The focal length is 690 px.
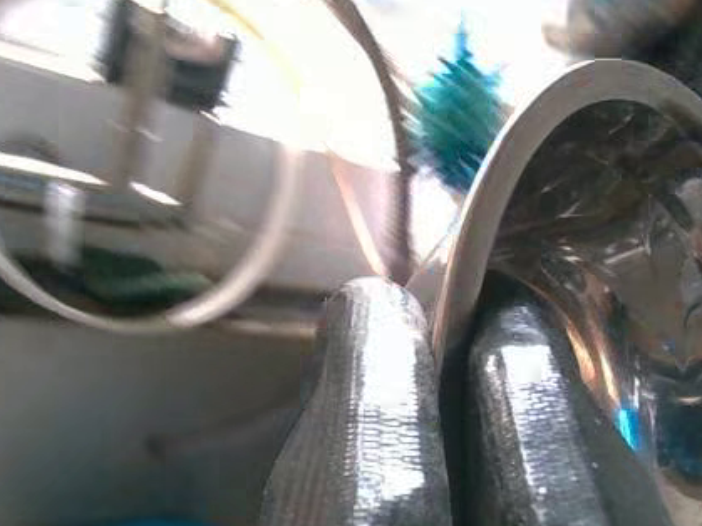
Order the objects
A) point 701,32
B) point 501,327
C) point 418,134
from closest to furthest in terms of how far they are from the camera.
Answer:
point 501,327, point 418,134, point 701,32

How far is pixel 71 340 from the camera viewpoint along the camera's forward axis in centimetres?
42.3

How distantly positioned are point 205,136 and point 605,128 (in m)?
0.369

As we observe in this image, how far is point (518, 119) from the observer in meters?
0.094

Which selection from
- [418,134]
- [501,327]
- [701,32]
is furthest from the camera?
[701,32]

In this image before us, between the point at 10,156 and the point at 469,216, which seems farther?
the point at 10,156

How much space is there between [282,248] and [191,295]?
0.093 metres

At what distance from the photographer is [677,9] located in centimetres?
44.2

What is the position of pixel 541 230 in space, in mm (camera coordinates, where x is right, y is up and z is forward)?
(44, 8, 153)

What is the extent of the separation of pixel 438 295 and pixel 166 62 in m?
0.413

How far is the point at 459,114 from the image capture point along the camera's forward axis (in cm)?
37.2

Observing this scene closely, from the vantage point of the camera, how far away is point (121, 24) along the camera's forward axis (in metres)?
0.423

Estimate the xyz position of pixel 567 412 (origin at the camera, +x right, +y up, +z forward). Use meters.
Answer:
(0.021, -0.015, 0.064)

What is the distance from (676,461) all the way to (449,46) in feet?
0.918

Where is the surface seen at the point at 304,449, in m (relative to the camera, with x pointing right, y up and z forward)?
(-0.004, -0.017, 0.062)

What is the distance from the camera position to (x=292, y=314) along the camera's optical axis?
1.698ft

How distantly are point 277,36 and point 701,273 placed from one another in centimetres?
33.2

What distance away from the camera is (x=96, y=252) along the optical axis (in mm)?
446

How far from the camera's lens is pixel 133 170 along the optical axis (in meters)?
0.417

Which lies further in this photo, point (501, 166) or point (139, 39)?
point (139, 39)

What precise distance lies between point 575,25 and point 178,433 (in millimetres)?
415

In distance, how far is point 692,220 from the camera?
15.8 cm

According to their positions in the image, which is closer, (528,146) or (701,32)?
(528,146)
